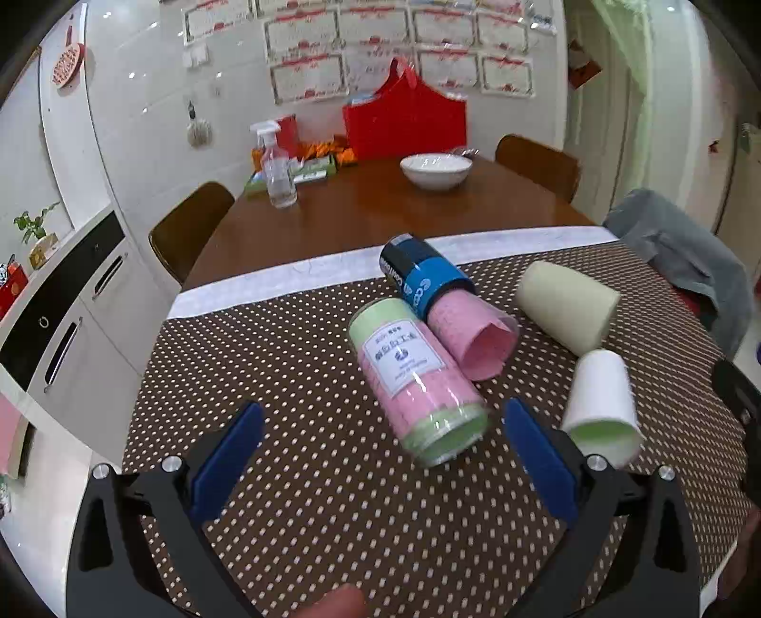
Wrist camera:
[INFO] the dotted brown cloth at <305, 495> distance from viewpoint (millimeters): 195
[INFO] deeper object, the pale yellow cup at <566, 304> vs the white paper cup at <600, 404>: pale yellow cup
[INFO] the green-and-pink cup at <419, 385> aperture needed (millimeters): 62
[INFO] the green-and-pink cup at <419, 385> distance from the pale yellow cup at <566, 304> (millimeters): 169
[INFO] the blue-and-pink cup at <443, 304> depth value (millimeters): 266
